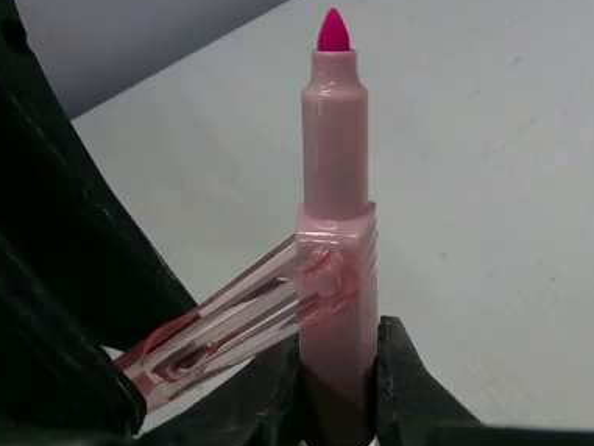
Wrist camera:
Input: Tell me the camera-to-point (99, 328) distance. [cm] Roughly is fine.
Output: about 14 cm
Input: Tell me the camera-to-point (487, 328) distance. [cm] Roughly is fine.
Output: about 39 cm
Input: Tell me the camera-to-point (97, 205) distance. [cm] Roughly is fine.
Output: about 13 cm
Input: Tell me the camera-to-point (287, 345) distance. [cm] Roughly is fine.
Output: about 12 cm
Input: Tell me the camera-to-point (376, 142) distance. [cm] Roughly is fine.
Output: about 54 cm
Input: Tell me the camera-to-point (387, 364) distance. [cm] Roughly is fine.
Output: about 10 cm
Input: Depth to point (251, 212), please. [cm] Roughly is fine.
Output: about 53 cm
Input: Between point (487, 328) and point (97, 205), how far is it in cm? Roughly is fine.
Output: about 31 cm
